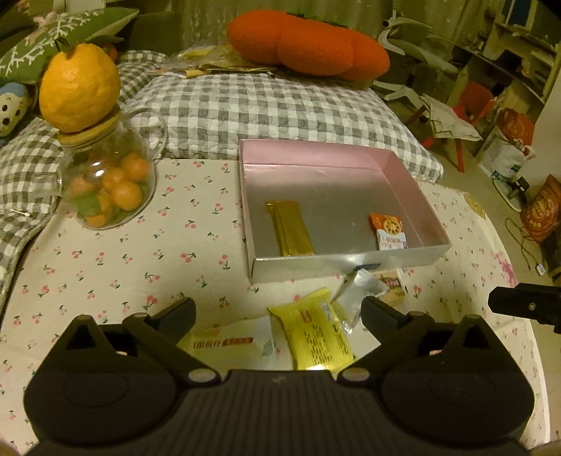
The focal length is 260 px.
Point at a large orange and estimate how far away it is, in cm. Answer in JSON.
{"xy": [79, 93], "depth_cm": 15.8}
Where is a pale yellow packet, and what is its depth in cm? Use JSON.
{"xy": [224, 346], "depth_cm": 20.8}
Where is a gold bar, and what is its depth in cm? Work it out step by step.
Pixel: (290, 227)
Edge pixels: (275, 233), (304, 224)
Size in the image = sqrt((304 - 275)^2 + (233 - 224)^2) = 30 px
Physical size ≈ 3.6 cm
Depth = focal length * physical size / size in the image = 260 * 3.6 / 30 = 31.2 cm
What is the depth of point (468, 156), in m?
1.325
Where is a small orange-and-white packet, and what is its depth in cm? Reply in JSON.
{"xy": [388, 232], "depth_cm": 31.3}
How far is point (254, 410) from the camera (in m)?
0.046
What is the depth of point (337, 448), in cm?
3.5
